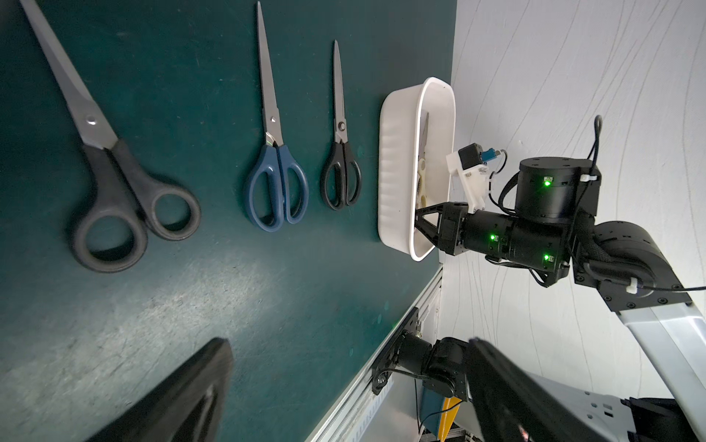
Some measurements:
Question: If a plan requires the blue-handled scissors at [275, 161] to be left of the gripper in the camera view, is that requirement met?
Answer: yes

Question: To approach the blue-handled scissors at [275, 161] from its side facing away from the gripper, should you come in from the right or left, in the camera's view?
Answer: left

